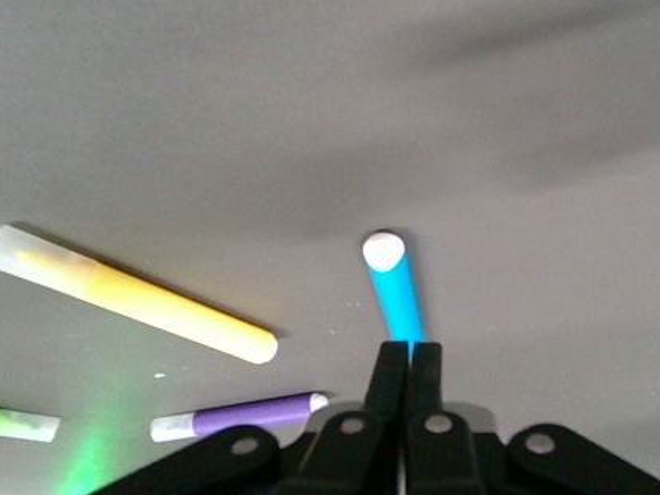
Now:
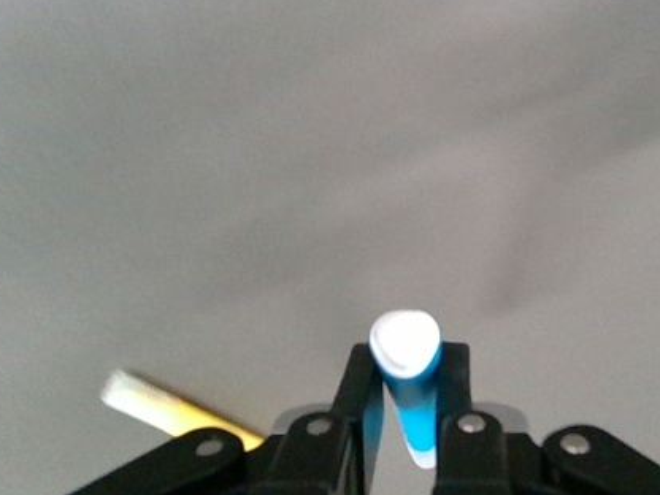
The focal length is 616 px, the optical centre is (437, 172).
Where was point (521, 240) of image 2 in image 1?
[601, 97]
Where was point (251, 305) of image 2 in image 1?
[186, 157]
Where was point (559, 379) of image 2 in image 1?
[597, 274]
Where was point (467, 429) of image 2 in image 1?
on the gripper
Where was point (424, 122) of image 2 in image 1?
out of view
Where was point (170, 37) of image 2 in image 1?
out of view
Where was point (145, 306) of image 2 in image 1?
[24, 148]
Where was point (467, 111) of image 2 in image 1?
out of view
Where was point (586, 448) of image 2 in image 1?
on the gripper
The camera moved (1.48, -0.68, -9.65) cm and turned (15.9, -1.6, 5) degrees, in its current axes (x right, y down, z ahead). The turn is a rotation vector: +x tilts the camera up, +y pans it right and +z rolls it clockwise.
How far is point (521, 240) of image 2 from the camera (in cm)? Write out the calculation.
Match in image 1: (601, 97)
Lens distortion: small
With the camera's turn undone = (601, 97) rotated by (-15.9, 1.6, -5) degrees = (620, 254)
Parallax in x = 620 - 521 = 99 px
Pixels from centre = 620 - 437 = 183 px
Depth = (focal length * move right - pixels from centre * move ahead) / parallax = (616 * 1.48 - 183 * (-9.65)) / 99 = (911.68 - (-1765.95)) / 99 = 2677.63 / 99 = 27.0 cm
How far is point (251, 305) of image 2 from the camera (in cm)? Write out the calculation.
Match in image 1: (186, 157)
Lens distortion: small
With the camera's turn undone = (186, 157) rotated by (-15.9, 1.6, -5) degrees = (204, 353)
Parallax in y = 353 - 305 = 48 px
Pixels from centre = 353 - 172 = 181 px
Depth = (focal length * move down - pixels from centre * move ahead) / parallax = (616 * (-0.68) - 181 * (-9.65)) / 48 = (-418.88 - (-1746.65)) / 48 = 1327.77 / 48 = 27.7 cm
